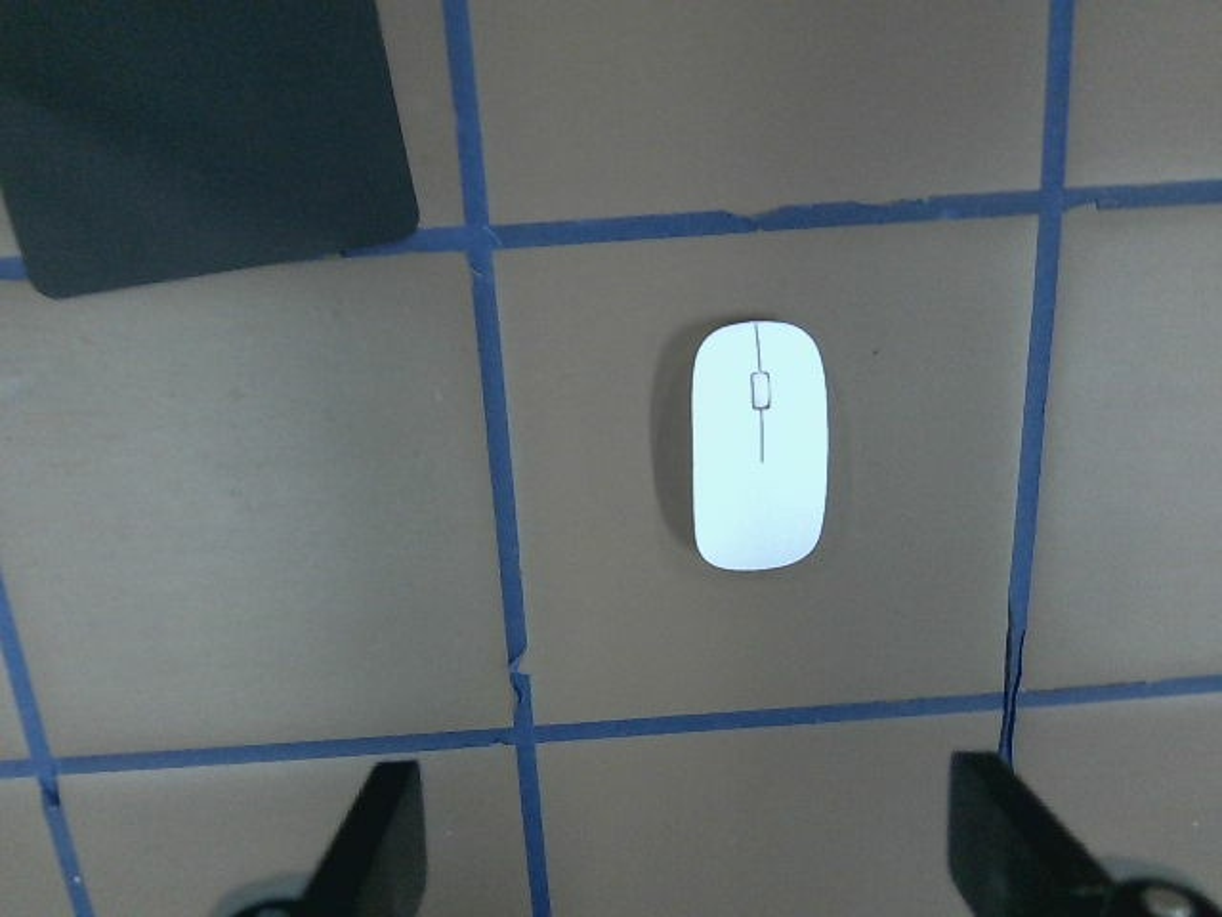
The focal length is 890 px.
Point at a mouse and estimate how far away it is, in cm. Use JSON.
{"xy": [757, 373], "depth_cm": 35.8}
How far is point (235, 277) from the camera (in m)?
0.35
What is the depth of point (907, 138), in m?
0.35
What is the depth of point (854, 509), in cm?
38.7
